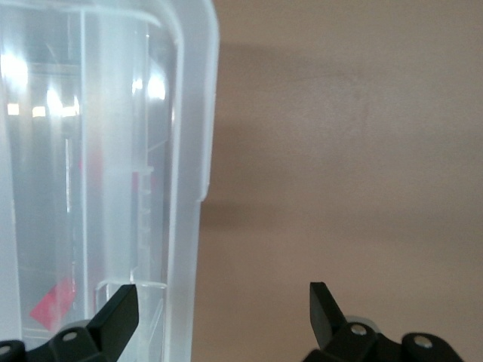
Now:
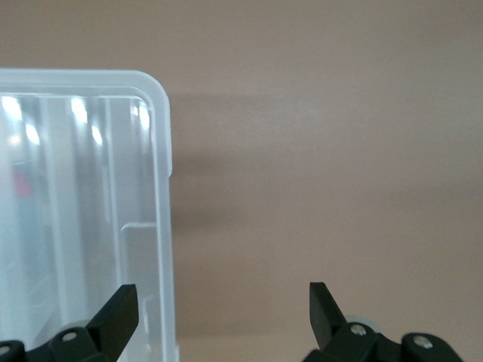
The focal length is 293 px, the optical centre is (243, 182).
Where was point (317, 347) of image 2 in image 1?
on the gripper
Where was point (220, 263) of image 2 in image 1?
[390, 318]
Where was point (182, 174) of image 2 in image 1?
[364, 191]
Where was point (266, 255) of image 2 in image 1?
[457, 315]
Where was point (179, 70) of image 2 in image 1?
[393, 34]
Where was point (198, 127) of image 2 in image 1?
[403, 125]
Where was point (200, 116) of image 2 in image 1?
[409, 108]
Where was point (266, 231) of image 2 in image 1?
[465, 283]
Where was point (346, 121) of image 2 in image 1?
out of view
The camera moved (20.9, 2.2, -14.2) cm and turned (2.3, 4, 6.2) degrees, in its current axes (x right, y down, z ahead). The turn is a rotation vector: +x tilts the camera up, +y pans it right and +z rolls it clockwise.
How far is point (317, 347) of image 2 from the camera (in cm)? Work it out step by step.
In image 1: it moves with the camera, so can't triangulate
Depth by eye: about 53.4 cm
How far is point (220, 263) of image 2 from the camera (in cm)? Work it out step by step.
In image 1: (390, 318)
Lens distortion: small
Without the rotation = (390, 318) rotated by (-2.3, -4, -6.2) degrees = (382, 312)
Disparity in x = 382 - 220 = 162 px
Pixels from centre = 382 - 243 = 139 px
Depth = (focal length * move right - pixels from centre * move ahead) / disparity = (293 * 20.9 - 139 * (-14.2)) / 162 = (6123.7 - (-1973.8)) / 162 = 8097.5 / 162 = 50.0 cm
